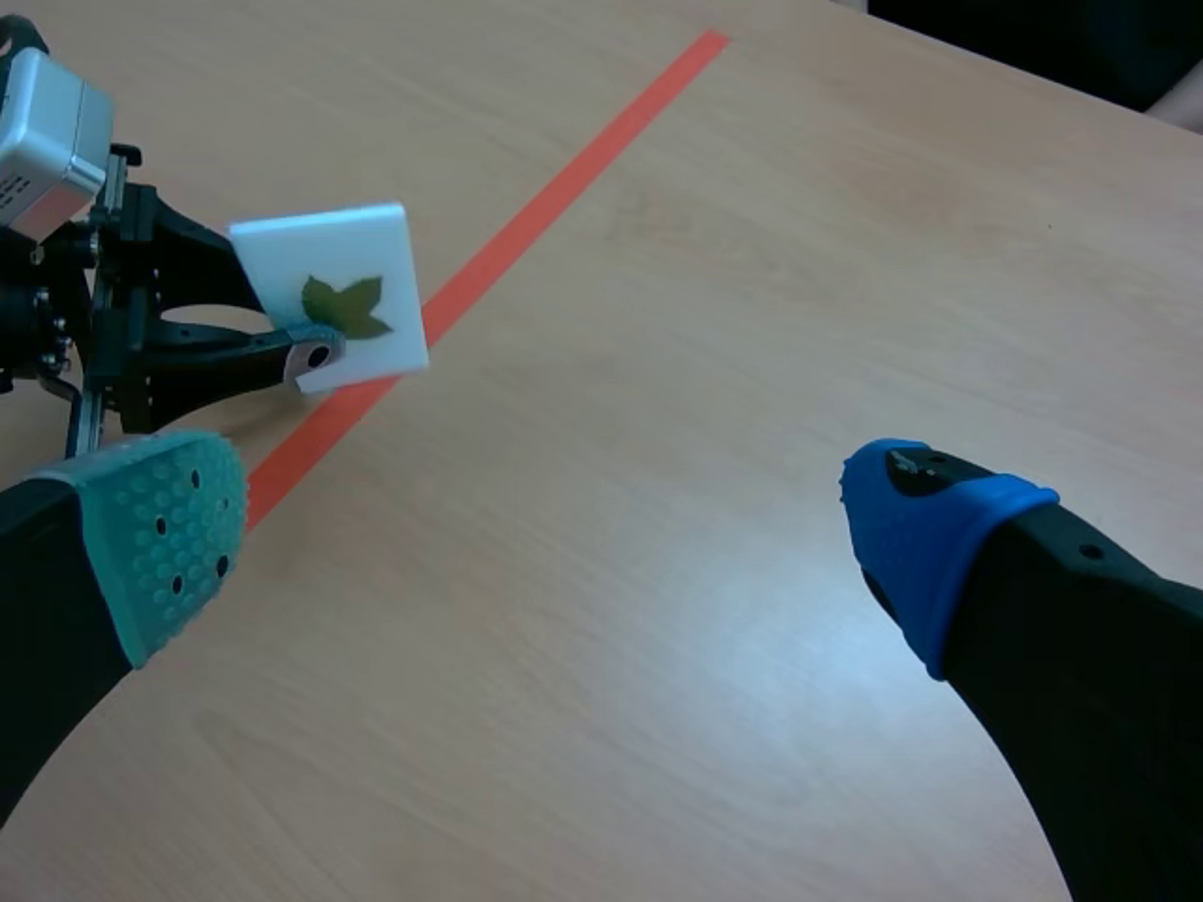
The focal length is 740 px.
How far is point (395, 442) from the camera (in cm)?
33.9
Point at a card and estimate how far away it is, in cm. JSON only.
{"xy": [335, 267], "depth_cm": 28.6}
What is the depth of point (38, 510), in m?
0.077
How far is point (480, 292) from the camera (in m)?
0.390
